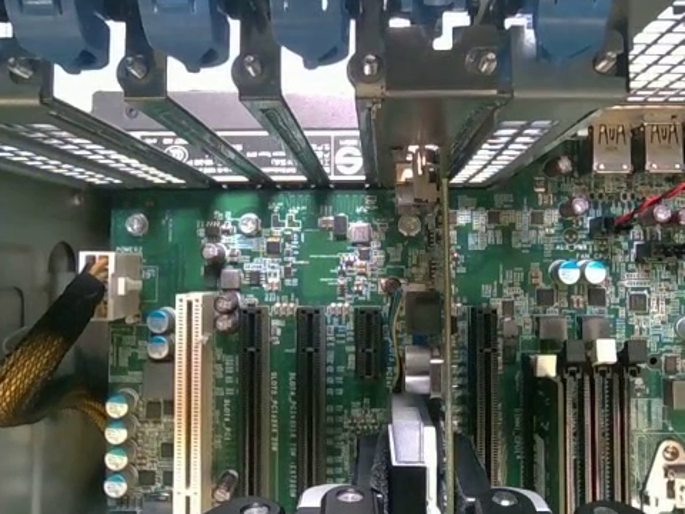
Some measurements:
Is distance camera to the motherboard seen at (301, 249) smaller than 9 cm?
No
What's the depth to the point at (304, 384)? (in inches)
8.0 in
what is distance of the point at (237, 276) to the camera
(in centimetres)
20.8 cm
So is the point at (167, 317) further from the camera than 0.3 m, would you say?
No
